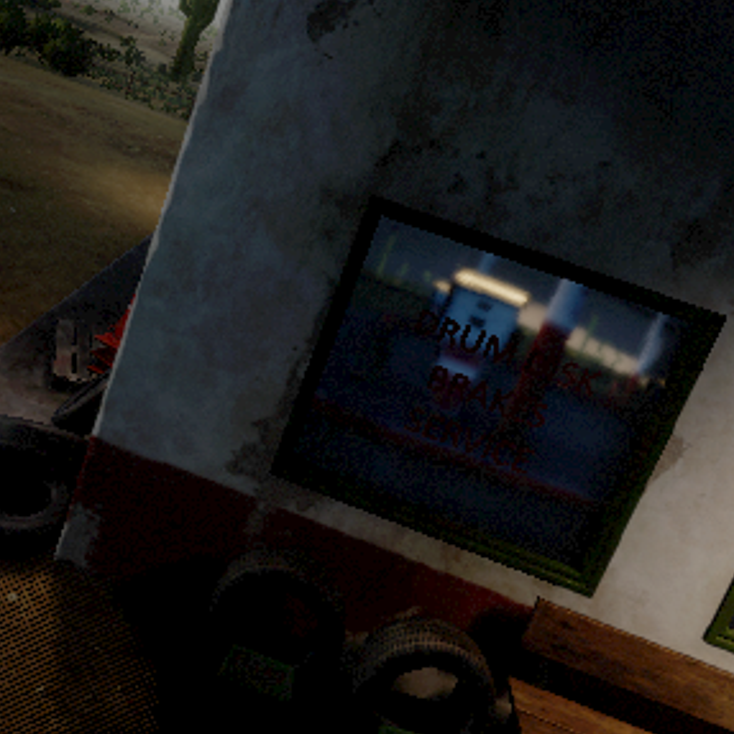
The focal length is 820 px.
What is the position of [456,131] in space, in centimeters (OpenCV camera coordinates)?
(42, -114, 392)

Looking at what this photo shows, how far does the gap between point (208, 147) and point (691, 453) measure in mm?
2798

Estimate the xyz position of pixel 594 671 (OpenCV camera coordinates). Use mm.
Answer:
(1062, 1431, 4679)

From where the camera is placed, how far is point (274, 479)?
455 cm

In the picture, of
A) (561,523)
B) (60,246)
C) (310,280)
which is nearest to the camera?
(310,280)

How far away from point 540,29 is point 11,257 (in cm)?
671

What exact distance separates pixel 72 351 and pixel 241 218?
3.35 meters

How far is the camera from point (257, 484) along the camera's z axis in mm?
4556

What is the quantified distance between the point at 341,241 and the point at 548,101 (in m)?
1.18

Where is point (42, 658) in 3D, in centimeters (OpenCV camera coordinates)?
(-159, 139, 409)

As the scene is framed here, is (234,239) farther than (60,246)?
No

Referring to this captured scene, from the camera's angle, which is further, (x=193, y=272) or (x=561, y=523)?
(x=561, y=523)

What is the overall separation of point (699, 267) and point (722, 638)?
75.2 inches

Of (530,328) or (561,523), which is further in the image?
(561,523)

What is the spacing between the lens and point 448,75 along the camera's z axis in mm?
3826

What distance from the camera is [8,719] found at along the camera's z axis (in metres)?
3.72

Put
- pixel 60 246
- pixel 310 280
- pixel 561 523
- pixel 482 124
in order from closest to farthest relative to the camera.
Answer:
pixel 482 124 < pixel 310 280 < pixel 561 523 < pixel 60 246

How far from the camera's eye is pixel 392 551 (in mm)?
4678

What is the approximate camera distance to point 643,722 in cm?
499

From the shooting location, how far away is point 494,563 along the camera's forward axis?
4.70 meters

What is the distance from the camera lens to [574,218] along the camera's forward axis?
407 cm

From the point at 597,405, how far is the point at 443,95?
1.73 metres

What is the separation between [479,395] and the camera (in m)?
4.44
